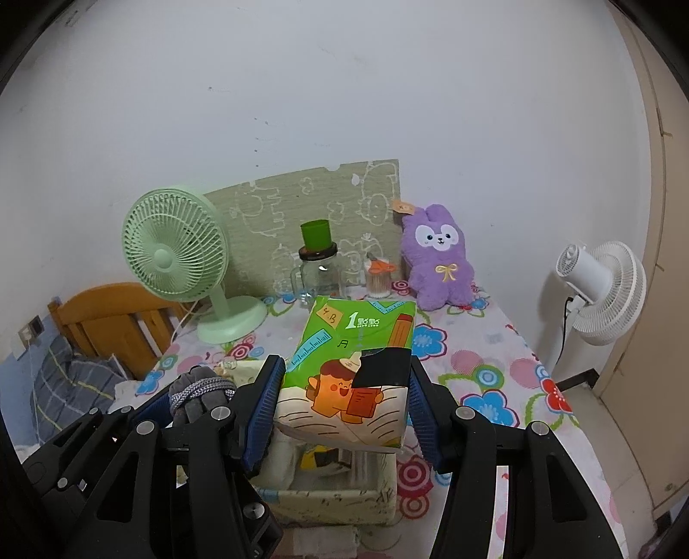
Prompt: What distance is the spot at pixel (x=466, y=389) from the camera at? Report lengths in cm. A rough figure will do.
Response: The depth is 32 centimeters.

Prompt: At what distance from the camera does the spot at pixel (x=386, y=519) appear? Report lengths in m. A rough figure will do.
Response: That's 0.17 meters.

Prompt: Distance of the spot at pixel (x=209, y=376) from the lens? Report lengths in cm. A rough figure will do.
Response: About 12 centimeters.

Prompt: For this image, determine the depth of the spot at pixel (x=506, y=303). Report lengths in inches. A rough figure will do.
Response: Its depth is about 27 inches.

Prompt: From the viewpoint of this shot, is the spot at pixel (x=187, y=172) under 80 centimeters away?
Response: Yes.

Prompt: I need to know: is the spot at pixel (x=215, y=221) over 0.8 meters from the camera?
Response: No.

